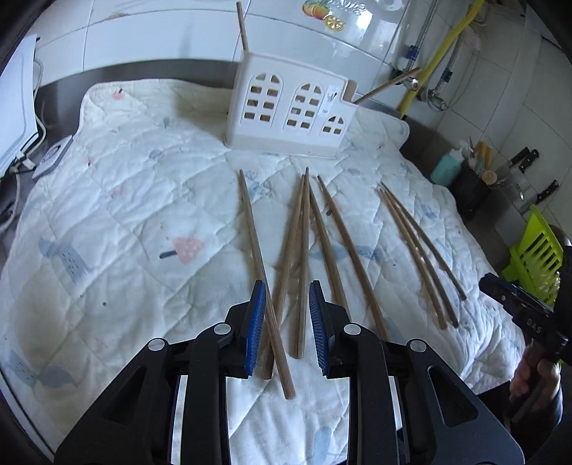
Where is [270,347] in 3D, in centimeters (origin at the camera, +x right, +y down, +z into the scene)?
(-1.2, 7.9, 13.5)

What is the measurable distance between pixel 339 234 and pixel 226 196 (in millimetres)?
126

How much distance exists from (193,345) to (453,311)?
271 mm

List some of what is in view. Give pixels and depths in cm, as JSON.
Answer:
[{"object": "white plastic caddy", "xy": [289, 107], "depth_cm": 26.8}]

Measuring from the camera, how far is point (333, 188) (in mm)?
293

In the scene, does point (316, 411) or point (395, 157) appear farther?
point (395, 157)

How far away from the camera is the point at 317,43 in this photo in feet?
1.067

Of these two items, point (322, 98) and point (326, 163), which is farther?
point (326, 163)

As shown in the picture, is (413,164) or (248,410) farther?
(413,164)

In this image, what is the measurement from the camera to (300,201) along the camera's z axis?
0.248 meters

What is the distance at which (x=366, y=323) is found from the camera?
169 millimetres

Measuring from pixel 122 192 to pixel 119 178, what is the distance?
28 mm

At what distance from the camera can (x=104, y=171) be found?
191 millimetres

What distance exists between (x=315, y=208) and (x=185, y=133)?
0.233 metres

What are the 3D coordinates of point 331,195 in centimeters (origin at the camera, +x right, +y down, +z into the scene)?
(5.6, -4.6, 28.0)

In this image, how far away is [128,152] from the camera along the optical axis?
0.743ft

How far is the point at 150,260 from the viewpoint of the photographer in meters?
0.148

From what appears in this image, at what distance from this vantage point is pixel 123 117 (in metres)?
0.278
